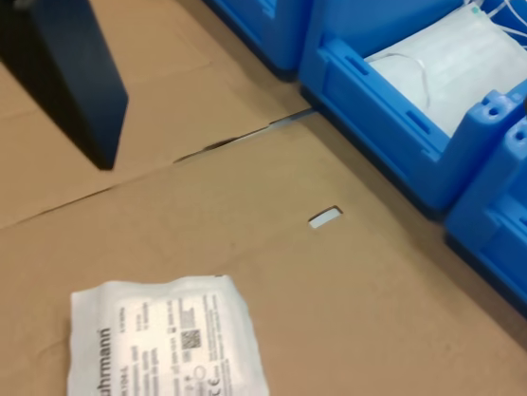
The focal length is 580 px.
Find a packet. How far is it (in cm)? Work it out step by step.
Position in the image: (164, 339)
Opposite edges: (70, 335), (255, 335)
Span in the image = 255 − 70 = 185 px
Physical span ≈ 8.3 cm
Depth = focal length × physical span ÷ span in the image = 580 × 8.3 ÷ 185 = 26.0 cm
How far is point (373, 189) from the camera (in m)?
0.411
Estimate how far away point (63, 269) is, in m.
0.304
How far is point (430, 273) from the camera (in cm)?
37.5
